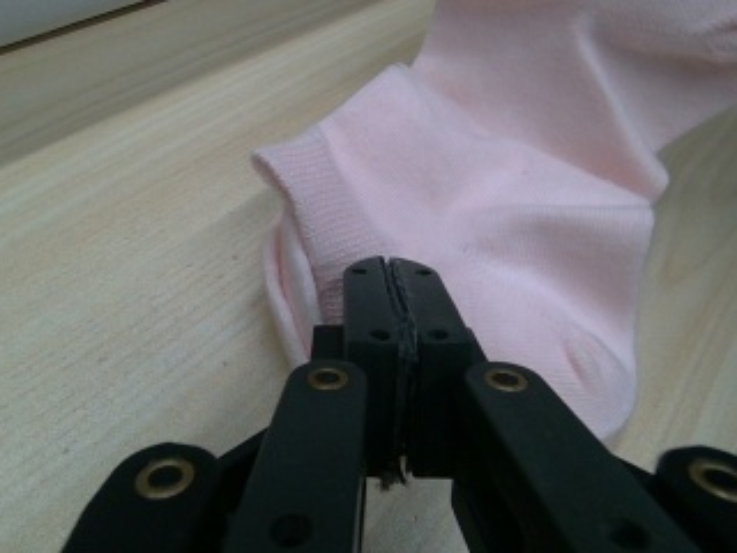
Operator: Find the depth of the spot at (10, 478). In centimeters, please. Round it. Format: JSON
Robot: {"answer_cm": 9}
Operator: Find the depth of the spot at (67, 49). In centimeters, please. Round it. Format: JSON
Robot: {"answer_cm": 15}
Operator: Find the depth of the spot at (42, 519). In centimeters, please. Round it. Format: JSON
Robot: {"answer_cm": 9}
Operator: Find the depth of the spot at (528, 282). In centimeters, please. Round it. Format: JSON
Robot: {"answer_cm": 11}
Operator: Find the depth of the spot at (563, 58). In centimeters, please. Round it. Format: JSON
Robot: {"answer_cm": 14}
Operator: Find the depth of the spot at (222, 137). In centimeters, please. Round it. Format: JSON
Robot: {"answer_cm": 15}
